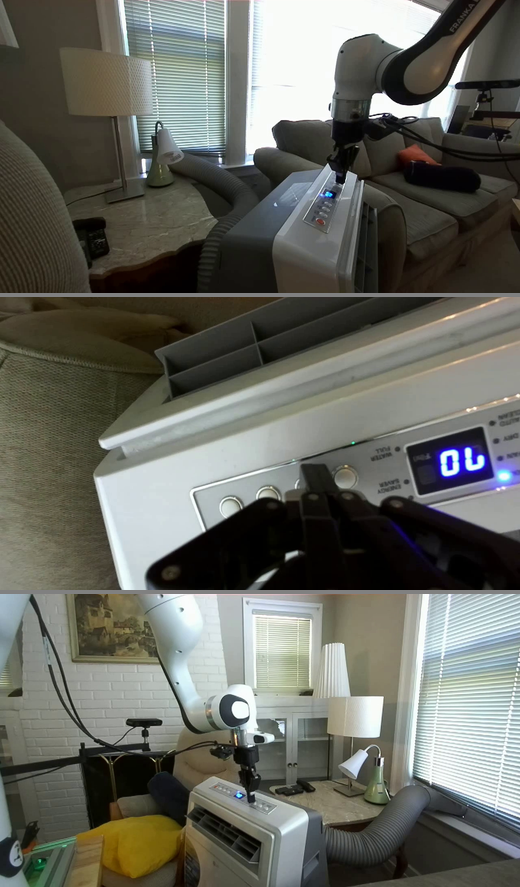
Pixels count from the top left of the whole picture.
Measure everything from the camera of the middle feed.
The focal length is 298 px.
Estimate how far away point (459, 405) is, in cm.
16.2
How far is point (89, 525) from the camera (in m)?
0.396
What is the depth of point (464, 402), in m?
0.161
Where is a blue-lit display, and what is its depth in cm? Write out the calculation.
Pixel: (451, 461)
Endpoints: (443, 436), (456, 486)
Size in the image = sqrt((456 - 443)**2 + (486 - 436)**2) = 52 px
Real size ~ 3.0 cm
Depth = focal length * real size / size in the image = 298 * 3.0 / 52 = 17.2 cm
